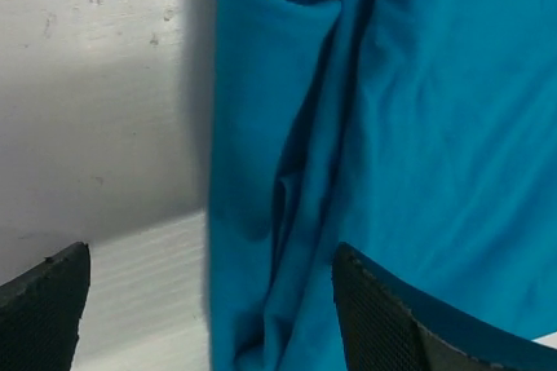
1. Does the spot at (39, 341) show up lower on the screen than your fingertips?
Yes.
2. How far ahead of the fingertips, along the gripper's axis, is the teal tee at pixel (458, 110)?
It's 0.047 metres.
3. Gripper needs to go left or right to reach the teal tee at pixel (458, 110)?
From what I can see, right.
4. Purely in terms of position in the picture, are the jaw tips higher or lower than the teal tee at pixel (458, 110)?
In the picture, the jaw tips appear lower than the teal tee at pixel (458, 110).
